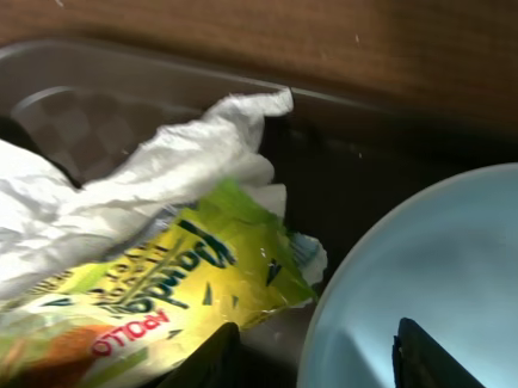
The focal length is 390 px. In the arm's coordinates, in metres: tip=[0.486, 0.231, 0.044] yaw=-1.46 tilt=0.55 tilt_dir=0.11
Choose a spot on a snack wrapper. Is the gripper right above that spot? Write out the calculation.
Snack wrapper: at (104, 327)
Going straight down, the gripper lands at: (311, 324)
Error right in the picture ≈ -0.059 m
Error up in the picture ≈ 0.004 m
Picture right, in the arm's axes = (cos(yaw), sin(yaw)) = (cos(-1.46), sin(-1.46)) = (0.111, -0.994)
Picture up, in the arm's axes = (-sin(yaw), cos(yaw)) = (0.994, 0.111)
Move = error right * picture right + error up * picture up = -0.059 * (0.111, -0.994) + 0.004 * (0.994, 0.111) = (-0.003, 0.059) m
Goal = tip + move = (0.486, 0.231) + (-0.003, 0.059) = (0.483, 0.290) m
Length of the move = sqrt((-0.003)^2 + 0.059^2) = 0.059 m
Lined up (within 0.02 m)? 0.059 >= 0.02, so no
